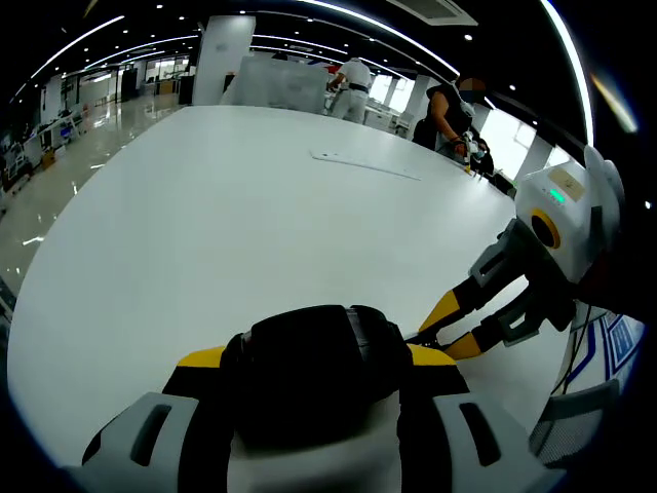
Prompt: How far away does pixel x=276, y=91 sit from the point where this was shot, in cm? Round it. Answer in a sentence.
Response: The range from the camera to pixel x=276, y=91 is 83 cm.

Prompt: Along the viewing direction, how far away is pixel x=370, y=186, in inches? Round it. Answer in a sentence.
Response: The camera sees pixel x=370, y=186 at a depth of 15 in.

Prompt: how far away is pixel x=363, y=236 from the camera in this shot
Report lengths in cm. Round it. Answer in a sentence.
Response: Pixel x=363, y=236 lies at roughly 27 cm from the camera.

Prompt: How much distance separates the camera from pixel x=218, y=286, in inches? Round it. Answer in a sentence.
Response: From the viewpoint of this photo, pixel x=218, y=286 is 7 in away.

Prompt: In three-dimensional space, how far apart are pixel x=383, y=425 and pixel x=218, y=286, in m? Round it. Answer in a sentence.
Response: Pixel x=383, y=425 and pixel x=218, y=286 are 0.17 m apart.

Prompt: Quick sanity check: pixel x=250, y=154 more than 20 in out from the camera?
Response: No.

